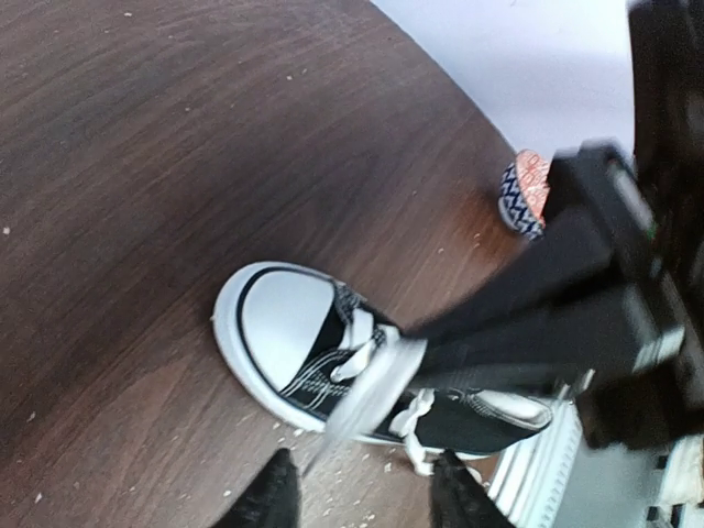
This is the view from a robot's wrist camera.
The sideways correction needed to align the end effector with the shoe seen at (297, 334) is 3.7 centimetres left.
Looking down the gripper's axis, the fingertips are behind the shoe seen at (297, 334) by 10.3 centimetres.
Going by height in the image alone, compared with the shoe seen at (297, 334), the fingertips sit lower.
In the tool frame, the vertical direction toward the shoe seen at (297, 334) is down.
